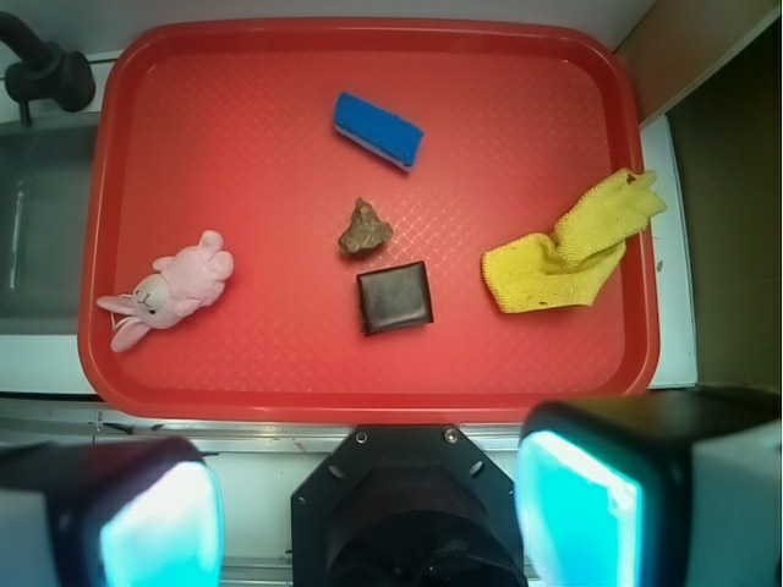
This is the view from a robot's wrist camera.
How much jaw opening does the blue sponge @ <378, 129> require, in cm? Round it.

Somewhere near 3 centimeters.

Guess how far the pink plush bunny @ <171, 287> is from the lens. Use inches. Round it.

Around 11 inches.

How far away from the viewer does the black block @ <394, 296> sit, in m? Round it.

Close to 0.29 meters.

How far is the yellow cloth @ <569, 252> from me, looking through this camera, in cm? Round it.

It's 30 centimeters away.

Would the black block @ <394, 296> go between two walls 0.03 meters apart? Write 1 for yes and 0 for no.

0

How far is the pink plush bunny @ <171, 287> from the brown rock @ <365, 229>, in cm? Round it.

That's roughly 14 centimeters.

